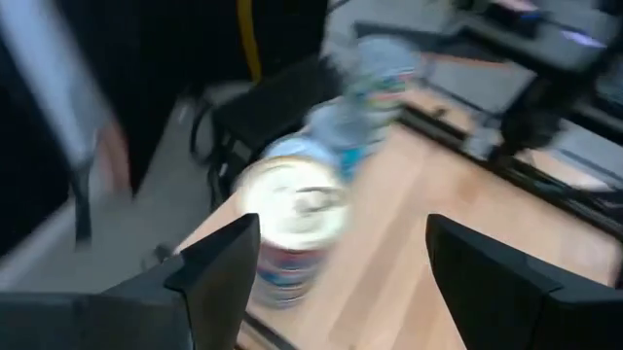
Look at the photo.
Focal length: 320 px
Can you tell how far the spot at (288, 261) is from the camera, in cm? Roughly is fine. 32 cm
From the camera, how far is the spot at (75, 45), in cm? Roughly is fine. 95 cm
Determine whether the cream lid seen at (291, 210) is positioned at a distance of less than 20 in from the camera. yes
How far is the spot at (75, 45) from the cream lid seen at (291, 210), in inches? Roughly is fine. 41 in
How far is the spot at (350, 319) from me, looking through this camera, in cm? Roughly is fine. 49 cm
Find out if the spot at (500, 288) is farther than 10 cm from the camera no
